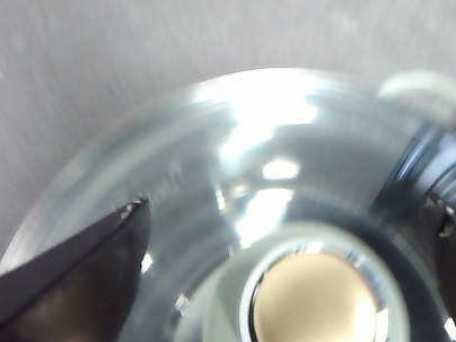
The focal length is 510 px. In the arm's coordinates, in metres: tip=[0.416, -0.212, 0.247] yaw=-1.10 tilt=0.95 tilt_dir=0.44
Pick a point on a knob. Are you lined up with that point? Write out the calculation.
Knob: at (315, 309)
Going straight down, the gripper lands at: (281, 262)
Gap right in the image ≈ 0.011 m
Gap up in the image ≈ -0.014 m
Image right, in the arm's axes = (cos(yaw), sin(yaw)) = (cos(-1.10), sin(-1.10)) = (0.454, -0.891)
Image up, in the arm's axes = (-sin(yaw), cos(yaw)) = (0.891, 0.454)
Move = gap right * image right + gap up * image up = 0.011 * (0.454, -0.891) + (-0.014) * (0.891, 0.454) = (-0.007, -0.016) m
New position = tip + move = (0.416, -0.212) + (-0.007, -0.016) = (0.409, -0.228) m
Distance to move = sqrt((-0.007)^2 + (-0.016)^2) = 0.017 m
Lined up (within 0.02 m)? 0.017 < 0.02, so yes
